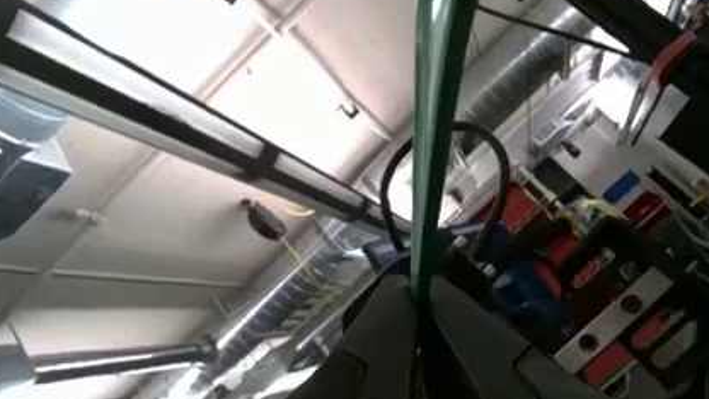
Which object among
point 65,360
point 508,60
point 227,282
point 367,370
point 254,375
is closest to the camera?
point 367,370

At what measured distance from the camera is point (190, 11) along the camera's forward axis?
250.9cm

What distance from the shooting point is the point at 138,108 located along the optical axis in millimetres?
1636

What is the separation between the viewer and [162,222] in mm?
3595

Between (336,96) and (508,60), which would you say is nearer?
(336,96)

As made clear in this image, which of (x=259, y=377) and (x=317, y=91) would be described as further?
(x=259, y=377)

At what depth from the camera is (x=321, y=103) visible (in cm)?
352.9

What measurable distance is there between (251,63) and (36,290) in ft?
6.18

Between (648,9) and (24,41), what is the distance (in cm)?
126.5

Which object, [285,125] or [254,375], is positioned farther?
[254,375]

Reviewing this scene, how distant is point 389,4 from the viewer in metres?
3.30

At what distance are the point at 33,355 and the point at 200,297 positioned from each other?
125.3cm

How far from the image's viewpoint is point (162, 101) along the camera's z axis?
1694mm

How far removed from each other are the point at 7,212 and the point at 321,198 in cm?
139.7

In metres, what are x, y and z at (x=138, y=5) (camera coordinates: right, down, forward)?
(-0.755, -0.679, 1.963)

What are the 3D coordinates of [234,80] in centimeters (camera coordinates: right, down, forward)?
(-63.5, -62.8, 295.9)

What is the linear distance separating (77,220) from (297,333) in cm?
250.7

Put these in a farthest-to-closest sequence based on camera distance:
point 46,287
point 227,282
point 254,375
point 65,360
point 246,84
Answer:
point 254,375 → point 227,282 → point 65,360 → point 46,287 → point 246,84

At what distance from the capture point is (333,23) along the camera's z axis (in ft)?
10.28

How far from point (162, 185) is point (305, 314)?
216.7cm

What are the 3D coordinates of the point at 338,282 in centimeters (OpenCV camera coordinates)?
(-14.0, 73.5, 492.3)

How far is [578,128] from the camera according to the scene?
16.578 feet

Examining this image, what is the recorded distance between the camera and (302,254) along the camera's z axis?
4544 mm
